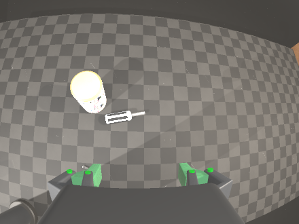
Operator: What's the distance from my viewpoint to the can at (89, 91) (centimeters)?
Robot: 31.4 cm
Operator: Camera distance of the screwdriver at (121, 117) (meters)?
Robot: 0.411 m
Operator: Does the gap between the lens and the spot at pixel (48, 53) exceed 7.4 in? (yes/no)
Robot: yes
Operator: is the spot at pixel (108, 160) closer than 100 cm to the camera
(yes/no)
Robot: yes
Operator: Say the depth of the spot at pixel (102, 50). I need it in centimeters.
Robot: 46.6 cm
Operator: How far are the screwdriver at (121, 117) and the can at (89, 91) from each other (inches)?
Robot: 4.7 in
